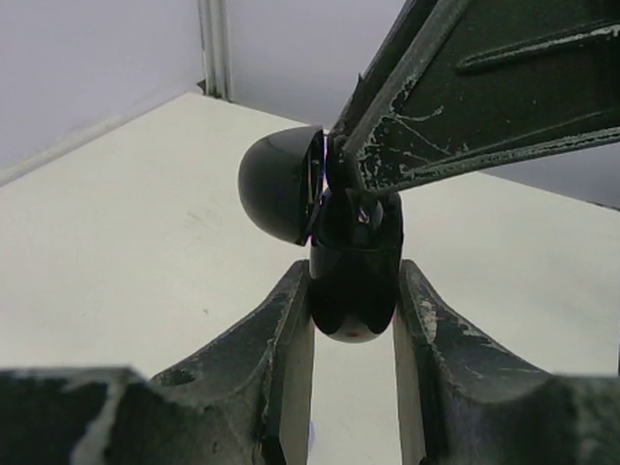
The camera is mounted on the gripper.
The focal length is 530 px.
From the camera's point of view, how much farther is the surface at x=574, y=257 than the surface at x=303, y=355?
46.7 centimetres

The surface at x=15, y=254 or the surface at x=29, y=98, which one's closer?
The surface at x=15, y=254

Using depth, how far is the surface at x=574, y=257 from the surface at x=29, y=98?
67.5 centimetres

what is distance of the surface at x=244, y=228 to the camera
61.0 centimetres

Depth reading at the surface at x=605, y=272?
55.8 centimetres

